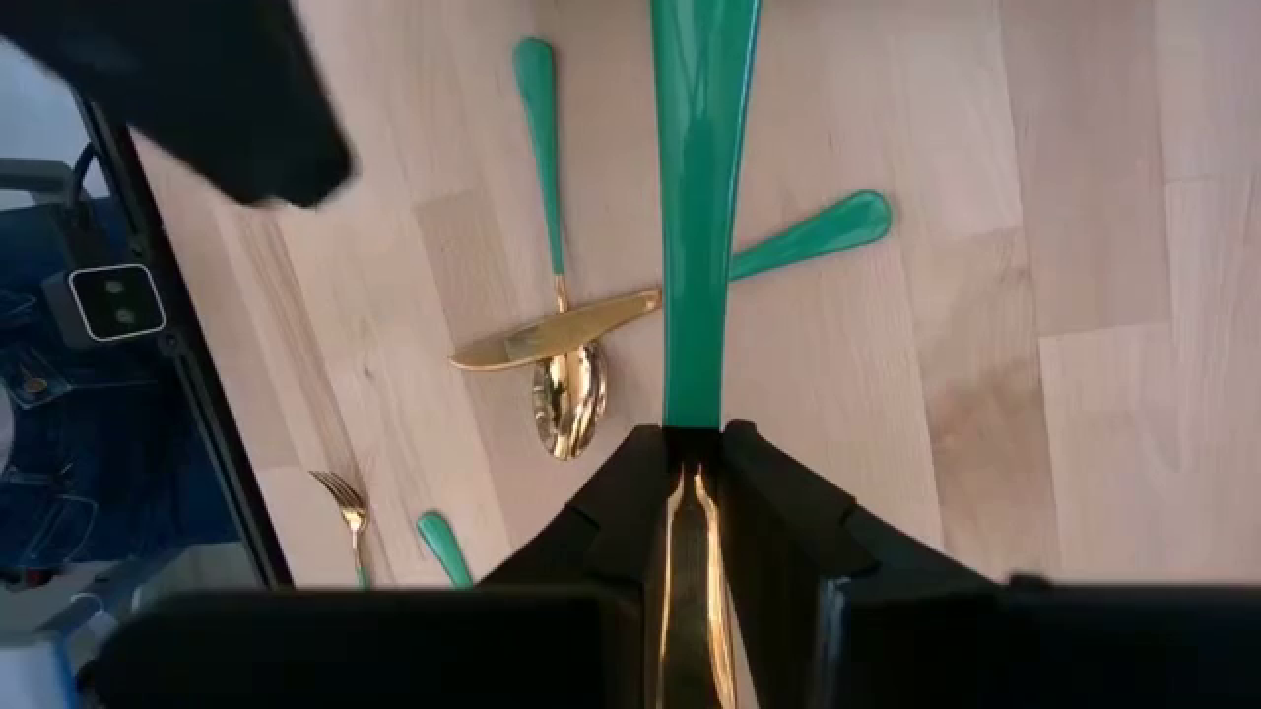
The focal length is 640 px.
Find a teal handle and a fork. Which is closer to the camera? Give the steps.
Teal handle: pixel (532, 58), depth ≈ 30.4 cm
Fork: pixel (339, 489), depth ≈ 41.0 cm
Compare the depths: 30.4 < 41.0
Closer to the camera: teal handle
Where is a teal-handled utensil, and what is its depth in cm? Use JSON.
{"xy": [436, 530], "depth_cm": 39.2}
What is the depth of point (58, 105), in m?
0.405
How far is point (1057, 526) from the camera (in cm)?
28.4
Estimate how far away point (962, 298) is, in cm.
27.5
